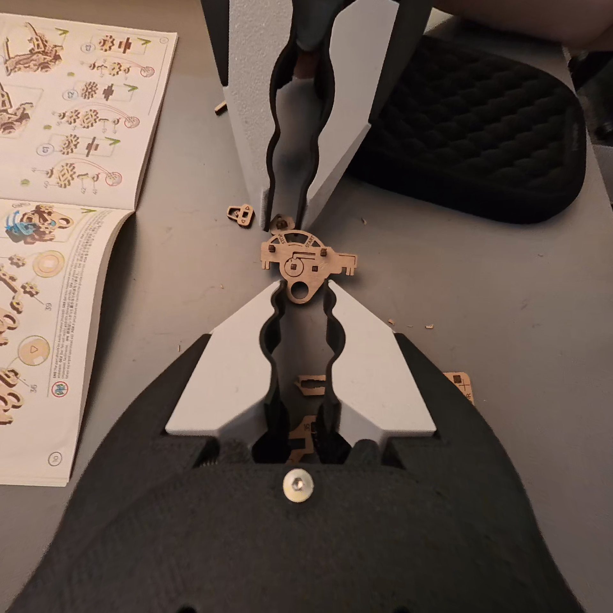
Operator: Which is the more faraway one, the spot at 400,283 or the spot at 221,58? Use a full sentence.
Robot: In terms of distance to the camera, between the spot at 400,283 and the spot at 221,58 the larger belongs to the spot at 400,283.
Operator: What's the camera depth reading for the spot at 282,233? Use a full sentence.
Robot: Looking through the camera, the spot at 282,233 is about 14.8 cm away.
Operator: Depth reading at the spot at 240,63? Use a full sentence.
Robot: The spot at 240,63 appears at a camera distance of 10.8 cm.
Operator: depth of the spot at 612,8
Use a full sentence.
Robot: The distance from the camera to the spot at 612,8 is 19.7 cm.
Operator: I'd like the distance from the camera to the spot at 49,38. Use a full sentence.
Robot: Looking through the camera, the spot at 49,38 is about 18.8 cm away.
